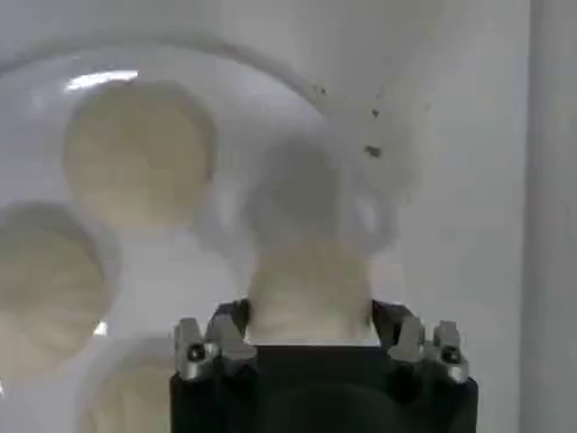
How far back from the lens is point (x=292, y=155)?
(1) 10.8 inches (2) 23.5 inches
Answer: (1)
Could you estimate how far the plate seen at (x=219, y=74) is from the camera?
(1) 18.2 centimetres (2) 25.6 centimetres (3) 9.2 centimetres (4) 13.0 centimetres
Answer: (2)
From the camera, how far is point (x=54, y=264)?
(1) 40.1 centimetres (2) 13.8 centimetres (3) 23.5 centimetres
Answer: (3)
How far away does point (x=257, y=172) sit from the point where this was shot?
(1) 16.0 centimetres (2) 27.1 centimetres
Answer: (2)
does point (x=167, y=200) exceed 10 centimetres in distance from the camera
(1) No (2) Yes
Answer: (2)
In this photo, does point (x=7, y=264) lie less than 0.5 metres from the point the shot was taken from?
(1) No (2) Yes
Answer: (2)
